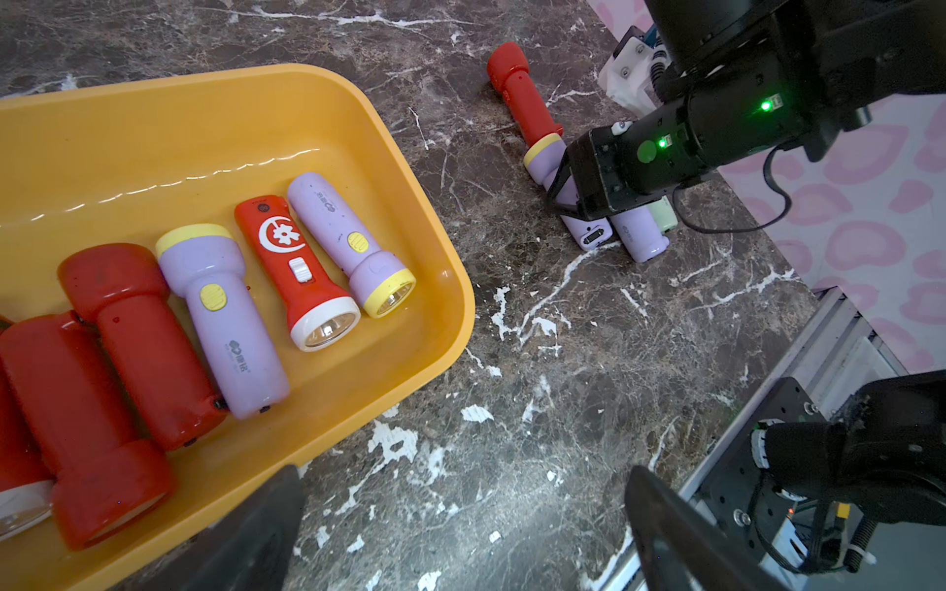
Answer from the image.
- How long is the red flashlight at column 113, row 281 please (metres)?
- 0.121 m.
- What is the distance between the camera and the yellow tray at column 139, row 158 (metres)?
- 0.238 m.
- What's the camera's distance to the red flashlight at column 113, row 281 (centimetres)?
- 19.4 cm.
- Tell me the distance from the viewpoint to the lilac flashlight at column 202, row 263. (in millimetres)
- 212 mm.
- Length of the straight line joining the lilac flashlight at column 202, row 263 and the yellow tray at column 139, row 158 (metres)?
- 0.102 m.
